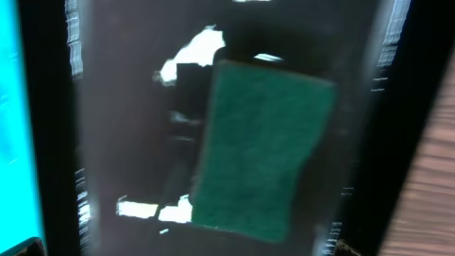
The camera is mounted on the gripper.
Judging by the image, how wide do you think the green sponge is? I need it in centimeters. 6.2 centimeters
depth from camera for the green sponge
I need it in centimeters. 17.4 centimeters
